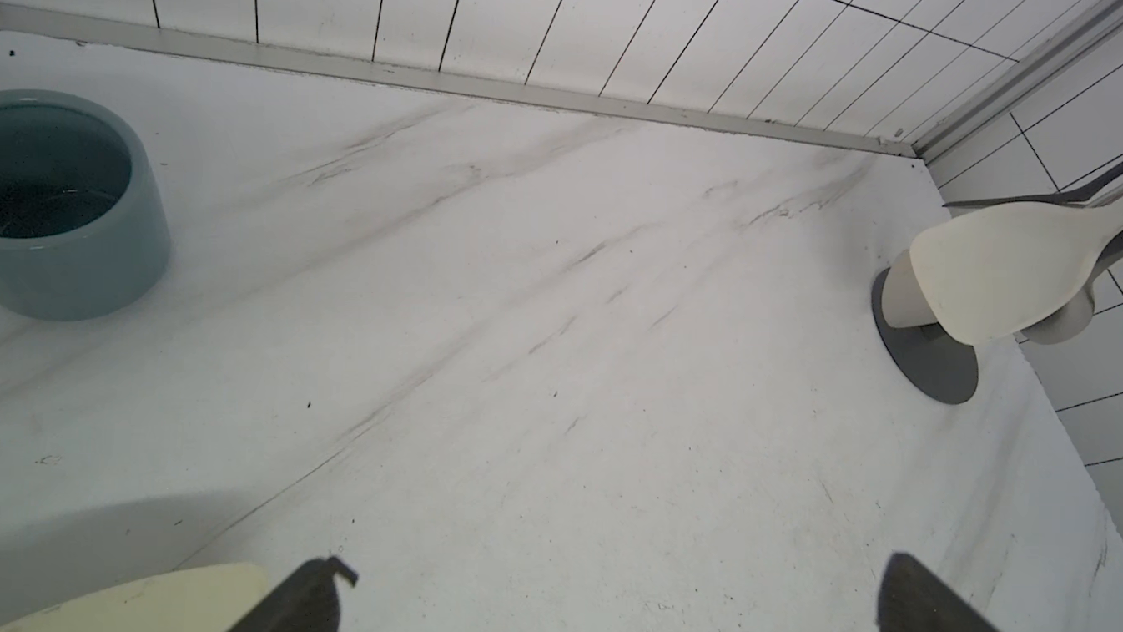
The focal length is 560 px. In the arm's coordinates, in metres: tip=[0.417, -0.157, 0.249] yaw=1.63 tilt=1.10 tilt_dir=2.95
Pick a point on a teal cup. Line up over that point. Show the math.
Teal cup: at (27, 187)
Going straight down, the gripper lands at: (373, 625)
Error right in the picture ≈ -0.198 m
Error up in the picture ≈ 0.166 m
Picture right, in the arm's axes = (cos(yaw), sin(yaw)) = (cos(1.63), sin(1.63)) = (-0.059, 0.998)
Picture up, in the arm's axes = (-sin(yaw), cos(yaw)) = (-0.998, -0.059)
Move = error right × picture right + error up × picture up = -0.198 × (-0.059, 0.998) + 0.166 × (-0.998, -0.059) = (-0.154, -0.207) m
New position = tip + move = (0.417, -0.157) + (-0.154, -0.207) = (0.263, -0.364) m
Distance to move = √((-0.154)² + (-0.207)²) = 0.258 m
Lined up already (within 0.02 m)? 0.258 ≥ 0.02, so no
